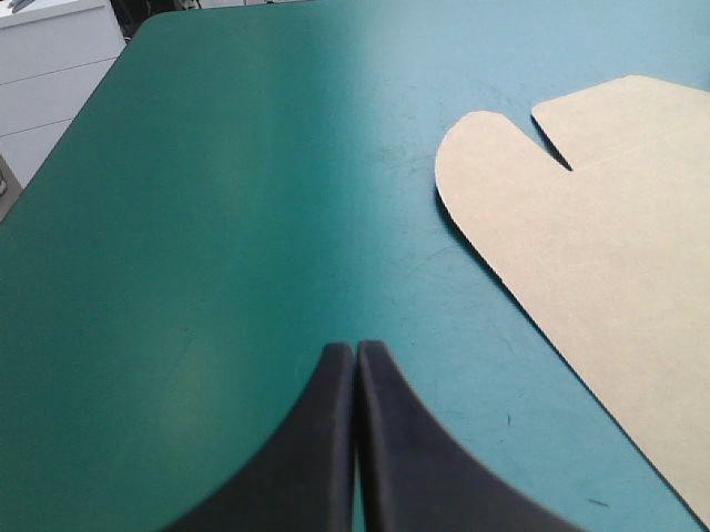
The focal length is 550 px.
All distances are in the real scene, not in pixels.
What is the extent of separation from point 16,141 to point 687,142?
1.641 m

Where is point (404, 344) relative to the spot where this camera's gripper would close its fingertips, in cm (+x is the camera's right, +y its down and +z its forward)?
(2.8, 2.7, 18.3)

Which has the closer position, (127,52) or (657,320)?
(657,320)

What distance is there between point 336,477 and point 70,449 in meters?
0.254

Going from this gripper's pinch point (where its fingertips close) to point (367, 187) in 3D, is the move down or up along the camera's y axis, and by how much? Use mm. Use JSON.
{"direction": "up", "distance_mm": 69}

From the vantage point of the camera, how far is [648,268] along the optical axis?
332 millimetres

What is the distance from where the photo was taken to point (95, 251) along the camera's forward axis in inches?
14.69

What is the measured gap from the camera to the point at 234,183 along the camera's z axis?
41.8 centimetres

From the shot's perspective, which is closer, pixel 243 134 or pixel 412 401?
pixel 412 401

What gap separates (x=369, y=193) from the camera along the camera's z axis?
0.399 metres

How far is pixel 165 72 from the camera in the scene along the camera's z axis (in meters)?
0.557

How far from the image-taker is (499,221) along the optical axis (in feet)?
1.213

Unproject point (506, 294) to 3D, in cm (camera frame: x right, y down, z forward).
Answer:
(9.2, 3.3, 32.5)

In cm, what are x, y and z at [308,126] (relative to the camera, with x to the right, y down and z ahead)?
(-3.6, -9.6, 46.9)

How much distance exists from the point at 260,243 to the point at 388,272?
90 mm

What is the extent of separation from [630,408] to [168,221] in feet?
1.008

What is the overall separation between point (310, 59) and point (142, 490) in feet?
1.415

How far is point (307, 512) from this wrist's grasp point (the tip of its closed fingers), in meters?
0.059

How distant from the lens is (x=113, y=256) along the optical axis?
368 mm

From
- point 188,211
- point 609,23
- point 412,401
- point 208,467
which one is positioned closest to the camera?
point 412,401

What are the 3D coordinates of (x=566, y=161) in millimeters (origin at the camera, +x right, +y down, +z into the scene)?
(162, -58, 415)

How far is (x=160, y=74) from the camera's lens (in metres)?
0.554

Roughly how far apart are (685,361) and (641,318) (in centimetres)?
3.0

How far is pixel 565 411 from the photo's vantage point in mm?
269

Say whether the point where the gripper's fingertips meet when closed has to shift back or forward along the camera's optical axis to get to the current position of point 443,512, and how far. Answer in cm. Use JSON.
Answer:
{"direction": "back", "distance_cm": 5.9}

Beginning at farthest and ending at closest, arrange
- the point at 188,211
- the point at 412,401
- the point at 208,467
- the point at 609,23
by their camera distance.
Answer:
1. the point at 609,23
2. the point at 188,211
3. the point at 208,467
4. the point at 412,401

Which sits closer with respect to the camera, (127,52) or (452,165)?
(452,165)
